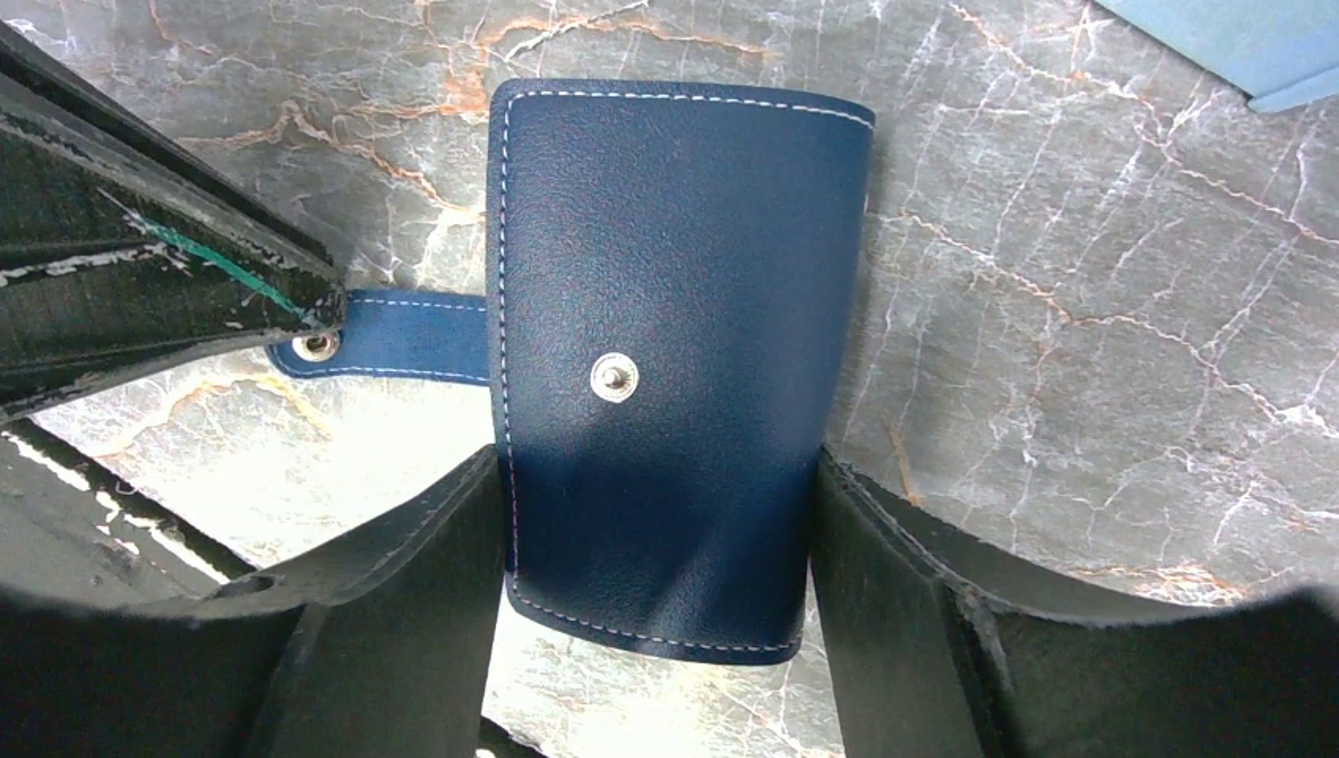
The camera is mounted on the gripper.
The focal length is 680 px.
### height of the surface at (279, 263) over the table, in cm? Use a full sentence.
Measured up from the table, the surface at (279, 263) is at 2.9 centimetres.

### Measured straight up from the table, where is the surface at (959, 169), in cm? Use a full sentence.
Relative to the table, the height of the surface at (959, 169) is 0.0 centimetres.

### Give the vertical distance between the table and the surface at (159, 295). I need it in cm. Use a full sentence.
The surface at (159, 295) is 4.3 centimetres above the table.

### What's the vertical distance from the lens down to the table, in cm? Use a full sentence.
The camera is 15.3 centimetres above the table.

